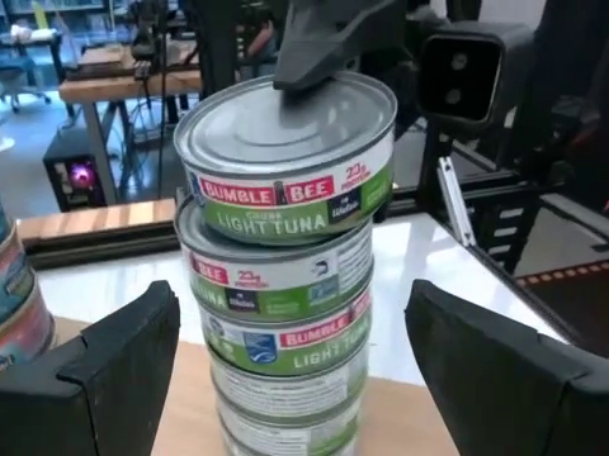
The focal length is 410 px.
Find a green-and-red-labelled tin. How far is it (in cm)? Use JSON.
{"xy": [298, 347], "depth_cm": 16.7}
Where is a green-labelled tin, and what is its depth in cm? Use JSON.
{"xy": [256, 283], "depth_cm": 15.2}
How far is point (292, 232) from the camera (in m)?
0.142
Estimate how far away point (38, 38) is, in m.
3.211
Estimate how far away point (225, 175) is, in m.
0.137
